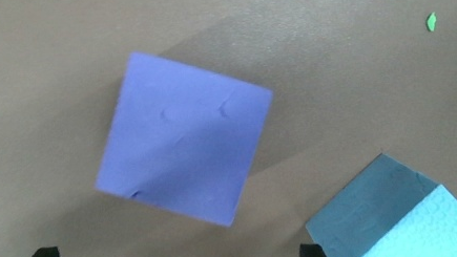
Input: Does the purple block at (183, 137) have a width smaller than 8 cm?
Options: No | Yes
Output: Yes
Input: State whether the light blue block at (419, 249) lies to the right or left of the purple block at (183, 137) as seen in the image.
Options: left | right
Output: right
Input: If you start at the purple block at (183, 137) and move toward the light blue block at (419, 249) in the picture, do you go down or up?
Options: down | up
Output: down
